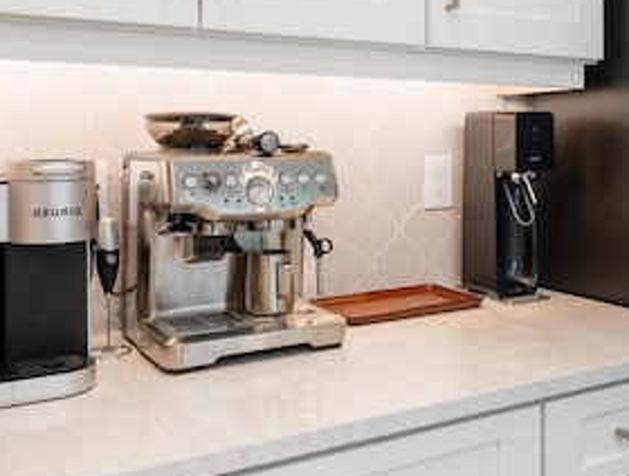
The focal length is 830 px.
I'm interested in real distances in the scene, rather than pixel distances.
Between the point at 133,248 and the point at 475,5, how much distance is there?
0.79 meters

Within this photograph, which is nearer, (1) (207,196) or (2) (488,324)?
(1) (207,196)

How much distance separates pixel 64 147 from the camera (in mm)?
1575

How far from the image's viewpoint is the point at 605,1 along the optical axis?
5.60 ft

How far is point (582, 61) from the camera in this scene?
66.2 inches

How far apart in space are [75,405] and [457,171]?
1.05 meters

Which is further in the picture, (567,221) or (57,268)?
(567,221)

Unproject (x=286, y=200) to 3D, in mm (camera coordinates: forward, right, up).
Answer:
(1386, -41, 63)

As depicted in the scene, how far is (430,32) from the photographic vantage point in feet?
4.92

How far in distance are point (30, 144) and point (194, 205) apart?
15.5 inches

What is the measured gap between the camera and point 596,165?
69.6 inches

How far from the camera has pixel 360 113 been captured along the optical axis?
6.02 ft

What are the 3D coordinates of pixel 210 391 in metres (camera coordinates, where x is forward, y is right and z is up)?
(1.29, -0.15, -0.22)

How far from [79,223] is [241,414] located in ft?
1.22

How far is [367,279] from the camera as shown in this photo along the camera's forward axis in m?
1.89

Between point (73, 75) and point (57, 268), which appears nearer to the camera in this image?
point (57, 268)

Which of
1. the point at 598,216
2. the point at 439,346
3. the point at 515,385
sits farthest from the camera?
the point at 598,216

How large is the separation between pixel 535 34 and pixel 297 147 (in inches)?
21.3

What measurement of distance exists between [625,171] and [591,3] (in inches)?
14.4

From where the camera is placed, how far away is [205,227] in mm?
1415

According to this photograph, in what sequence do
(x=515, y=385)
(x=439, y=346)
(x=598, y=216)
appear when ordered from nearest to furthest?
(x=515, y=385)
(x=439, y=346)
(x=598, y=216)

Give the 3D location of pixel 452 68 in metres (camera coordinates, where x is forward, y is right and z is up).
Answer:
(1.58, 0.27, 0.33)

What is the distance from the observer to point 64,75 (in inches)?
61.6
